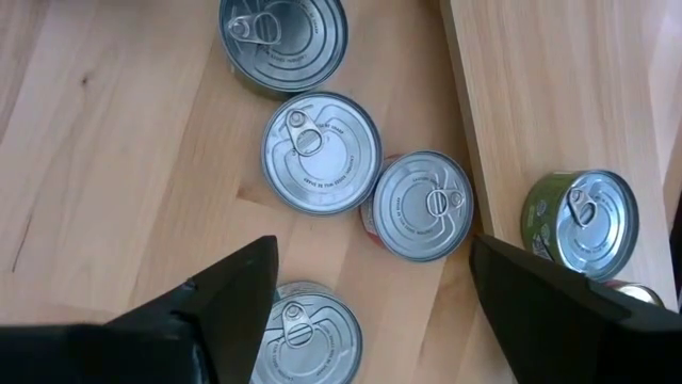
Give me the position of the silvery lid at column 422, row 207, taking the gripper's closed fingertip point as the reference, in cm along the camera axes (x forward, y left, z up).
(16.1, -5.6, 0.6)
